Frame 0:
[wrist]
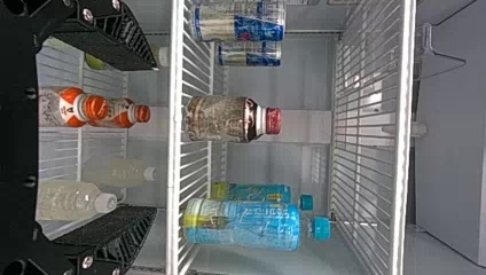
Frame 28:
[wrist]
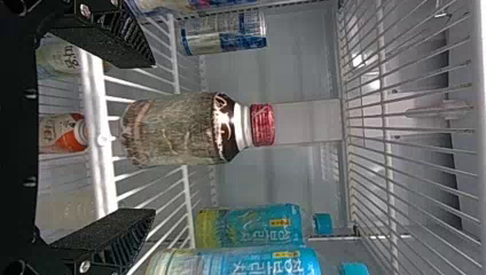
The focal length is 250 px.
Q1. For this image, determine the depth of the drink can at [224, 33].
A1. Approx. 14.0 inches

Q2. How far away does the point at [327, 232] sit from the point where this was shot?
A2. Approx. 14.5 inches

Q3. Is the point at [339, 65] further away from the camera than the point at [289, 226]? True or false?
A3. True

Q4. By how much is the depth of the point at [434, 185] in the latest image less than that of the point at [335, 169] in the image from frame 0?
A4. 15.1 inches

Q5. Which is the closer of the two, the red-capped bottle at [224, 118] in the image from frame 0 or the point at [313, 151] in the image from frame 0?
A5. The red-capped bottle at [224, 118] in the image from frame 0

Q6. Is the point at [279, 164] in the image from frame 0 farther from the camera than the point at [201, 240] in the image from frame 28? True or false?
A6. True

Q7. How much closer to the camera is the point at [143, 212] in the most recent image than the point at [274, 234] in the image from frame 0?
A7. 6.7 inches

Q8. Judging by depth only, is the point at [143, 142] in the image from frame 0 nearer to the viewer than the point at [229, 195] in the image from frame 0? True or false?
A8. False

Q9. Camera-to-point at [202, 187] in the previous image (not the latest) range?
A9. Approx. 19.0 inches

